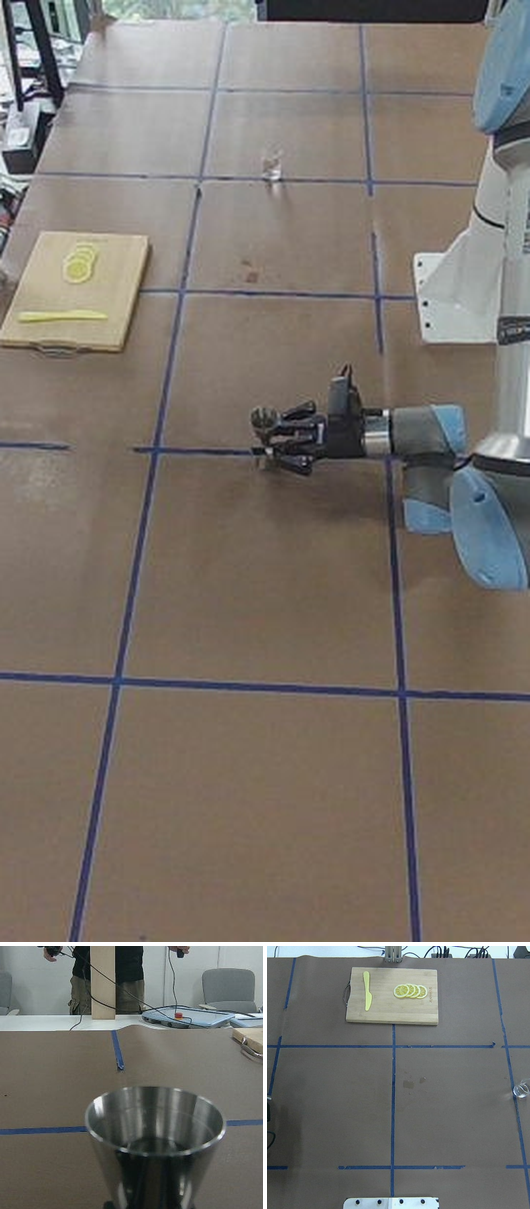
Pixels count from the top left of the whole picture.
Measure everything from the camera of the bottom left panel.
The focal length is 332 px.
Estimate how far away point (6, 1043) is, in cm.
61.1
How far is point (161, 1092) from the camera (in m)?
0.21
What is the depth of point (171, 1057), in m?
0.54
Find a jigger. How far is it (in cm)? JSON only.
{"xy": [154, 1142], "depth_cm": 19.9}
